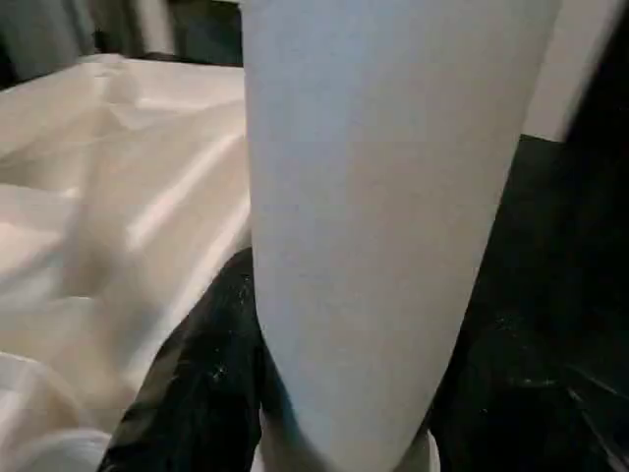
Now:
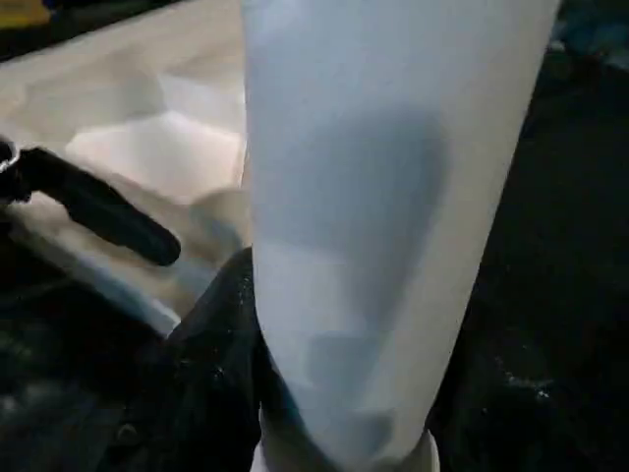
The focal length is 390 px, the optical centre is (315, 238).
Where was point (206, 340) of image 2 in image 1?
on the gripper
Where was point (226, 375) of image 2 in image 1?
on the gripper
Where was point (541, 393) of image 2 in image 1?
on the gripper
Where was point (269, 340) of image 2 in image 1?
moved
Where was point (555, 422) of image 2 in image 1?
on the gripper
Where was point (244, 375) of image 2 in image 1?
on the gripper
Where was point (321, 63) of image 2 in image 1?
out of view
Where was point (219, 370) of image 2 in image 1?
on the gripper
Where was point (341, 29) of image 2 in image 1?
out of view
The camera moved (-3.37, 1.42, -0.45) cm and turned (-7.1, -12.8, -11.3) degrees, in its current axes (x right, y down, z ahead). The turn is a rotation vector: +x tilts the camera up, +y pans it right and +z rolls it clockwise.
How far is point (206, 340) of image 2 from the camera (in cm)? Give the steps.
In image 1: it moves with the camera, so can't triangulate
Depth ≈ 6.3 cm
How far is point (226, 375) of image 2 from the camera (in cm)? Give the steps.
In image 1: it moves with the camera, so can't triangulate
Depth ≈ 5.9 cm
